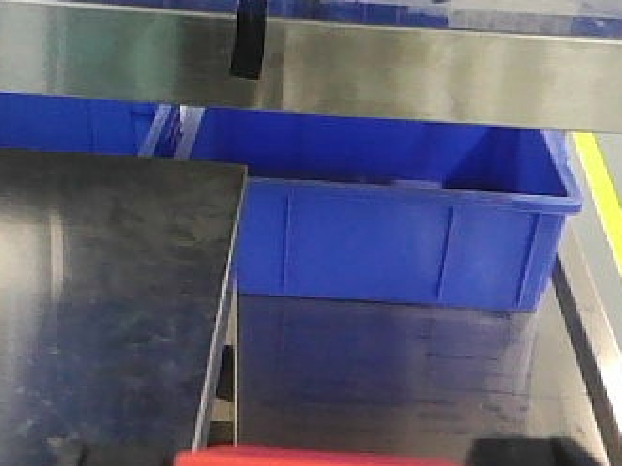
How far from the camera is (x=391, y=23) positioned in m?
0.528

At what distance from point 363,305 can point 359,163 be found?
0.921 feet

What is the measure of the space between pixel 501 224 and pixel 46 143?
67.1 cm

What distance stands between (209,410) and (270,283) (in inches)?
28.39

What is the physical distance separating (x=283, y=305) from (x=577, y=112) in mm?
640

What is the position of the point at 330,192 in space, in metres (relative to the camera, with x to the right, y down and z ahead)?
(0.023, -0.046, 1.053)

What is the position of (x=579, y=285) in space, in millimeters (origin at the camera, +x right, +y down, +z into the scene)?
(333, 65, 1160)

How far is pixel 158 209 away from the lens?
1.771 feet

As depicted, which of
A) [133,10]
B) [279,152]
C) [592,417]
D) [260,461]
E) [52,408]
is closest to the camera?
[260,461]

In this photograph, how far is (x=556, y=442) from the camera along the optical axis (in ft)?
0.351

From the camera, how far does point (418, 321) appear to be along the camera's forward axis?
1.123m

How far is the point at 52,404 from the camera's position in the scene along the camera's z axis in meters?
0.402

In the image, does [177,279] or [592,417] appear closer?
[177,279]

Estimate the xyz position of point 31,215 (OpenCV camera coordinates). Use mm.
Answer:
(-157, -10, 527)

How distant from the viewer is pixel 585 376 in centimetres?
105.4

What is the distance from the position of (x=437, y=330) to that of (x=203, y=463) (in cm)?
102.7

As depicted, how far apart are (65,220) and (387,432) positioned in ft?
1.779

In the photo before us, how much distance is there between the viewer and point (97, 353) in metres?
0.432

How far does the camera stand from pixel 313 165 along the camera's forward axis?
135.1 centimetres

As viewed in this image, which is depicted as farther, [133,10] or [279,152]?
[279,152]

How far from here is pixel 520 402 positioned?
39.92 inches

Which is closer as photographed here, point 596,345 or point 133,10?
point 133,10

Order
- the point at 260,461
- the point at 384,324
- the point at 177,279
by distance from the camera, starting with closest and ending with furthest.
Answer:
1. the point at 260,461
2. the point at 177,279
3. the point at 384,324
